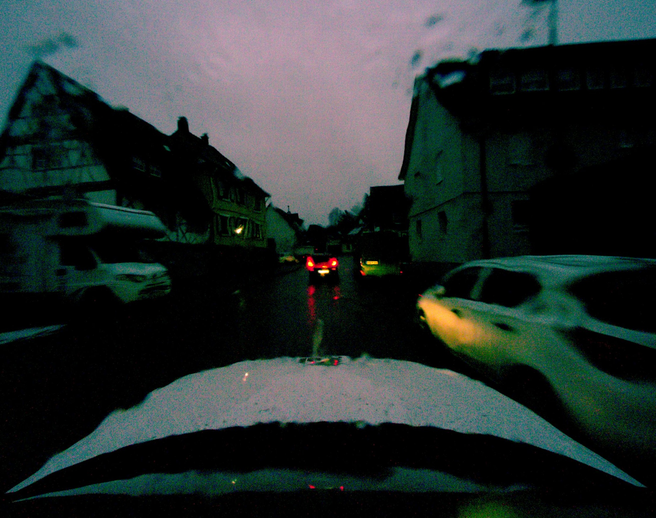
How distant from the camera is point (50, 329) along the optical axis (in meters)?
5.69

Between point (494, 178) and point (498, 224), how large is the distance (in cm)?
174

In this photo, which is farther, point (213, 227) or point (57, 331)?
point (213, 227)

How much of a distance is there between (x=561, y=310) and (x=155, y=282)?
849cm

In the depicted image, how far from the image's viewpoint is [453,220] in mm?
12107

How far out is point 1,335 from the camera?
5.31 m

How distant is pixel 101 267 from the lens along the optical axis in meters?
6.79

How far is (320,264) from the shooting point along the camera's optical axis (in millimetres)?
14863

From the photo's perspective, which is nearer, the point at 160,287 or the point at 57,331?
the point at 57,331

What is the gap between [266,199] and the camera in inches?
1157

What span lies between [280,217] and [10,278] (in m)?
40.7

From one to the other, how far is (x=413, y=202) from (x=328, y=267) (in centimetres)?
699

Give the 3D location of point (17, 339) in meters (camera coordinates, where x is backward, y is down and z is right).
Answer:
(-4.95, 1.44, -5.61)

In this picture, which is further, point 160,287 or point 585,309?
point 160,287

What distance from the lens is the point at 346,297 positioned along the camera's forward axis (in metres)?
9.63

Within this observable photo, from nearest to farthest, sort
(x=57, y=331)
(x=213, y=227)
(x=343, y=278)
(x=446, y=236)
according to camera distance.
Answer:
(x=57, y=331) → (x=446, y=236) → (x=343, y=278) → (x=213, y=227)

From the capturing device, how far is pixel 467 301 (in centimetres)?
334

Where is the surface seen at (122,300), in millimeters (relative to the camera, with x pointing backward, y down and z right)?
(-6847, 1023, -5079)

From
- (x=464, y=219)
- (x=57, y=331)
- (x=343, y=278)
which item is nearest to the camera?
(x=57, y=331)

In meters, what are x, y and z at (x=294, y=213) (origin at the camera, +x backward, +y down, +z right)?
(-49.27, -7.96, -5.95)

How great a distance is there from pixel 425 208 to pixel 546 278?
13628mm

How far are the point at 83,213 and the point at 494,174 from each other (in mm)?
13220

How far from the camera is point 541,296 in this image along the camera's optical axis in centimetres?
237
